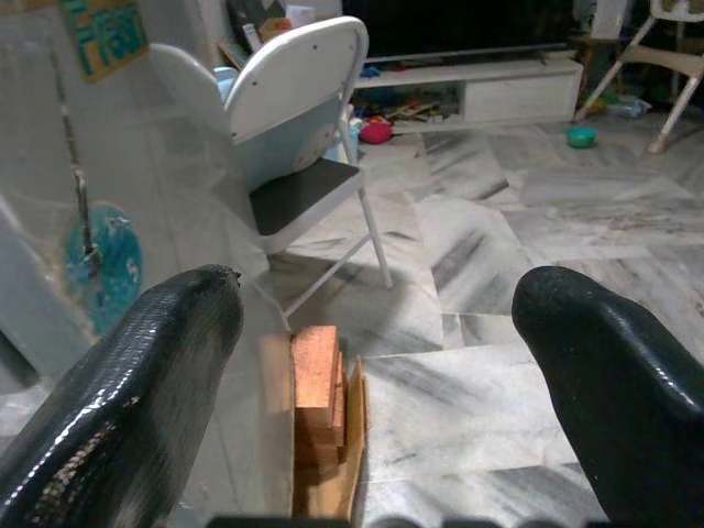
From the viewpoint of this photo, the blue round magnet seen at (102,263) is 0.239 metres away.
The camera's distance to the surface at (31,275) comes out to 0.193 metres.
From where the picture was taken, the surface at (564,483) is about 0.815 metres away.
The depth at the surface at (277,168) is 0.955 metres.
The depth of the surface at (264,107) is 0.759 metres.
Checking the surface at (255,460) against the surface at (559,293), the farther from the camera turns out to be the surface at (255,460).
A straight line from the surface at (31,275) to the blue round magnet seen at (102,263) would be 0.046 metres long.
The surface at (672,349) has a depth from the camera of 0.066 metres.
